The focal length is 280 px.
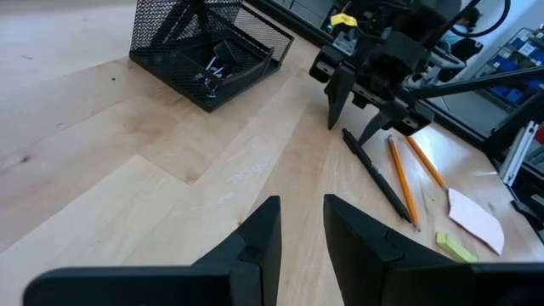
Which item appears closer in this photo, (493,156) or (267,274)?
(267,274)

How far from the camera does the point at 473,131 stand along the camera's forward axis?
619 mm

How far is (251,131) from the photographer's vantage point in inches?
11.10

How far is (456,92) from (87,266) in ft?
2.24

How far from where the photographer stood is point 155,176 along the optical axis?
194 millimetres

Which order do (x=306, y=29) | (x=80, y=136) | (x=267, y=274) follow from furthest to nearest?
1. (x=306, y=29)
2. (x=80, y=136)
3. (x=267, y=274)

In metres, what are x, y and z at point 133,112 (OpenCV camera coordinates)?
(-0.117, -0.035, 0.226)

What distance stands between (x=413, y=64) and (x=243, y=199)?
272 millimetres

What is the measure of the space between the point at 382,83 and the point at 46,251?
376 mm

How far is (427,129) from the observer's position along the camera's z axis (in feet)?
1.78

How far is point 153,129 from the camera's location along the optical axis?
224 millimetres

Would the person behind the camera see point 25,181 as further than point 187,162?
No

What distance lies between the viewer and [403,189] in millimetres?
338

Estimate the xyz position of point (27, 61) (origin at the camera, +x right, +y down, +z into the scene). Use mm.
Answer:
(-192, -73, 213)

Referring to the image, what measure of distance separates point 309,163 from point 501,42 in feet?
15.35

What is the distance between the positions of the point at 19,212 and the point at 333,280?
0.20 metres

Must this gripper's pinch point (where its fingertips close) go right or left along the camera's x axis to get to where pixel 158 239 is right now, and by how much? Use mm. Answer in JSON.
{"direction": "left", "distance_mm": 80}

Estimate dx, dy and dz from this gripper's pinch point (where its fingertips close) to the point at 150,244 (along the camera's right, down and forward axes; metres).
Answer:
(-0.083, 0.033, 0.051)

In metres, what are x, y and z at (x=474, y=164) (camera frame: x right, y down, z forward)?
(0.388, 0.017, 0.527)

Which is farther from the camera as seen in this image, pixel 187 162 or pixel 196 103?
pixel 196 103

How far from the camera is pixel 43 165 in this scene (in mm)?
164

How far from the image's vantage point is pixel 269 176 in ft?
0.81

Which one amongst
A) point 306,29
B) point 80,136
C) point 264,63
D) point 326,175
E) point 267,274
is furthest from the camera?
point 306,29

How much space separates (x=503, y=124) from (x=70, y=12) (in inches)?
30.42

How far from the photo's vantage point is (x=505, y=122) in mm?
584

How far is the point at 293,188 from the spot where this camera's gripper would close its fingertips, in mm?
142

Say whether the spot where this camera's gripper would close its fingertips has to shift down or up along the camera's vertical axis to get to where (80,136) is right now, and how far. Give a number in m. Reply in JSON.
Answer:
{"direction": "up", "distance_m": 0.032}
